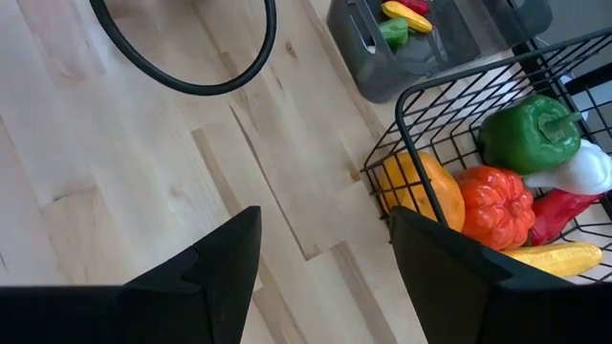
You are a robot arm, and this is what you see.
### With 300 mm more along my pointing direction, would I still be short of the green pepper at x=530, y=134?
no

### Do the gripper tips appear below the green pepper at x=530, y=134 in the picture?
yes

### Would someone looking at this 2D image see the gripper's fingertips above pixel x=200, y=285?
yes

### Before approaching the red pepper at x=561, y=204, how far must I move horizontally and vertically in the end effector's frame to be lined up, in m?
right by 0.256 m and down by 0.090 m

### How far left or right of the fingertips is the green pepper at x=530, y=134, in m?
right by 0.197 m

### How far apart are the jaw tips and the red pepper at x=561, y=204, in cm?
33.1 cm

